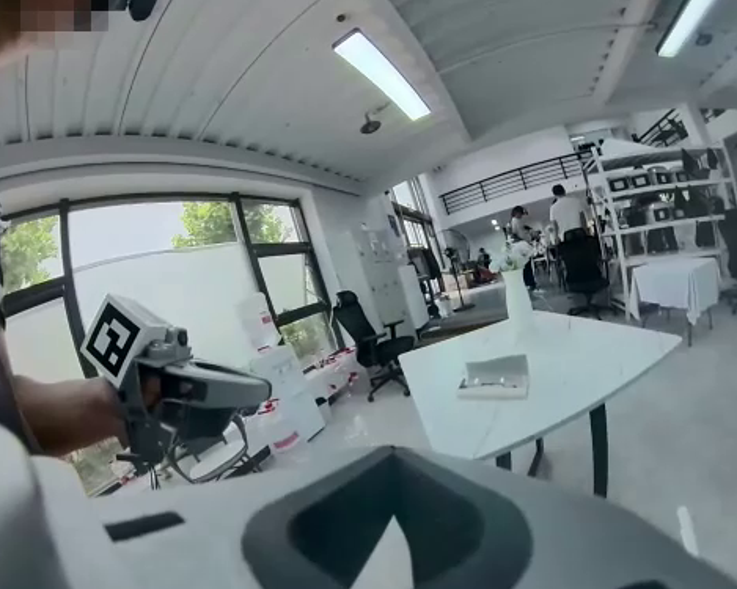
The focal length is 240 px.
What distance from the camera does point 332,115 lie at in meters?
2.24

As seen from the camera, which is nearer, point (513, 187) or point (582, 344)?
point (582, 344)

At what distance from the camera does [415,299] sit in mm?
3745

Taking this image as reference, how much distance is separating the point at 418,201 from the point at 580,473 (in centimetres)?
498.0

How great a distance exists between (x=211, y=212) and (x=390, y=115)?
7.272 feet

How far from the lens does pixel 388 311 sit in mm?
3110

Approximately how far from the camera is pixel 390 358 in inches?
90.36

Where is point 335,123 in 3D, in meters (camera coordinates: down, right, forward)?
(-1.881, -0.392, 2.380)

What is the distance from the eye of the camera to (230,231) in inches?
97.51

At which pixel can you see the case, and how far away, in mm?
(498, 379), 493 mm

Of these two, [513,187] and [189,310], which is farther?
[513,187]

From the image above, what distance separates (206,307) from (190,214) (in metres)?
0.97

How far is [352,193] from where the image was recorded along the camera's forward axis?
12.790ft

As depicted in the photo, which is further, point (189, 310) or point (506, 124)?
point (506, 124)

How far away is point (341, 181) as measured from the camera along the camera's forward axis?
362.2 centimetres

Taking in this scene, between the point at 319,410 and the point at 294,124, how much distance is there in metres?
2.87

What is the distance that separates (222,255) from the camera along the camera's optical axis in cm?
235.6

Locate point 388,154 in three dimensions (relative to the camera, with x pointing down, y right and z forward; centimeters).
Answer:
(-212.0, 26.6, 338.6)
